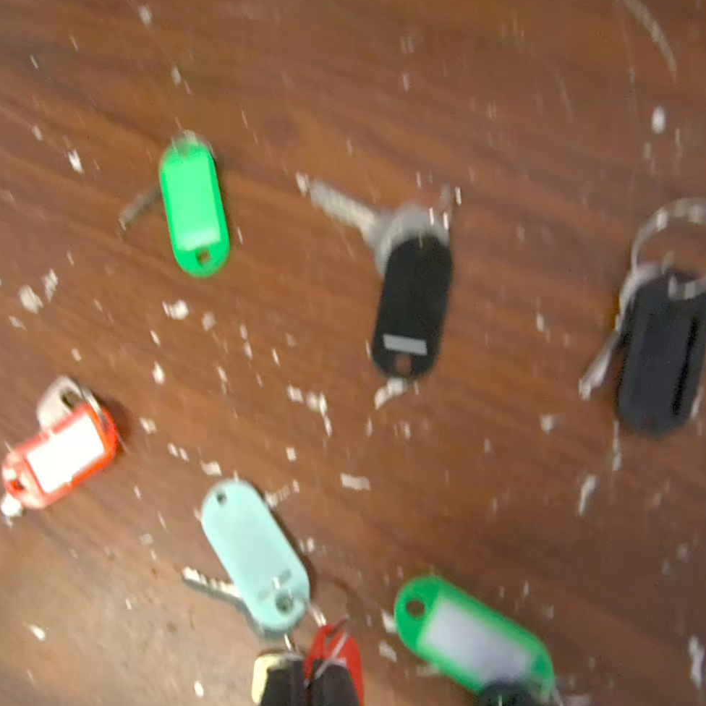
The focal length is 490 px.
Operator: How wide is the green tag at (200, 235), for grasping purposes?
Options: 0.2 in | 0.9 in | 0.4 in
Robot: 0.9 in
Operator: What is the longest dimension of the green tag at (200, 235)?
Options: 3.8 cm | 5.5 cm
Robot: 5.5 cm
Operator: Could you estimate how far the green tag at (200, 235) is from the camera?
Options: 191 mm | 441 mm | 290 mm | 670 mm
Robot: 191 mm
